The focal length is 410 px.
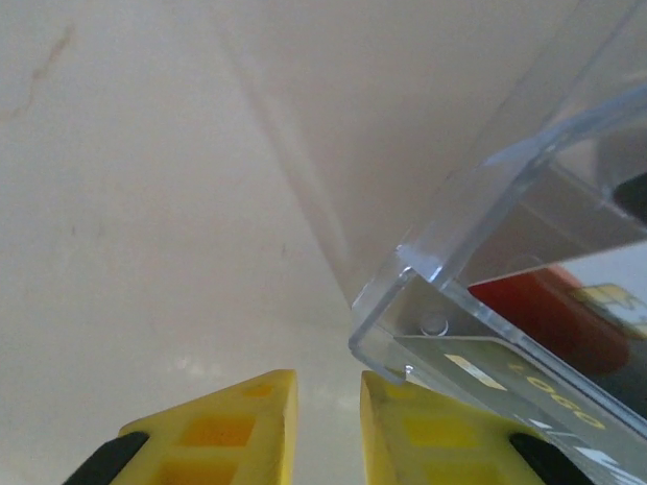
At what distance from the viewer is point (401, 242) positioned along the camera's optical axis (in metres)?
0.102

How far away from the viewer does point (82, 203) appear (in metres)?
0.118

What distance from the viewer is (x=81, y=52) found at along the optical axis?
109 mm

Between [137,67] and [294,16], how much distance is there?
1.73 inches

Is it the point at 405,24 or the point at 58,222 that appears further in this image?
the point at 58,222

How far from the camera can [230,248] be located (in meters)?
0.112

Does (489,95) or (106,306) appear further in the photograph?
(106,306)

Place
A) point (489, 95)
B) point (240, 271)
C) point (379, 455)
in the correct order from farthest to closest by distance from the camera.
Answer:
point (240, 271) > point (489, 95) > point (379, 455)

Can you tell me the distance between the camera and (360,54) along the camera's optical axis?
96 mm

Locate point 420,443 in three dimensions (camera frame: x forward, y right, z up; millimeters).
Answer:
(71, 17, -35)

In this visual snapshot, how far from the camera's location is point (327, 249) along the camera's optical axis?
0.107 m

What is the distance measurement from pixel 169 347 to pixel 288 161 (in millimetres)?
67

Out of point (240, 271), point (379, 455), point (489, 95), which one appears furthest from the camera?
point (240, 271)

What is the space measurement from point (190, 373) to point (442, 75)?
107 mm

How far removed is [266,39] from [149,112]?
37 mm

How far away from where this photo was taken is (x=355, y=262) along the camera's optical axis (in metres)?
0.106

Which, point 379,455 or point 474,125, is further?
point 474,125

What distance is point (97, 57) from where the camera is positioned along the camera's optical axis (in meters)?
0.108

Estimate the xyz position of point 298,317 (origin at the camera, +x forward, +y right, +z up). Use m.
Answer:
(0.112, -0.007, -0.021)

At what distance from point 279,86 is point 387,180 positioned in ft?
0.116

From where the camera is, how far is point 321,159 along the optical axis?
10.2 centimetres

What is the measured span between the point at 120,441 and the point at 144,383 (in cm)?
7.0

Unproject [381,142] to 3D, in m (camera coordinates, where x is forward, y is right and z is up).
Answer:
(0.099, 0.014, 0.024)
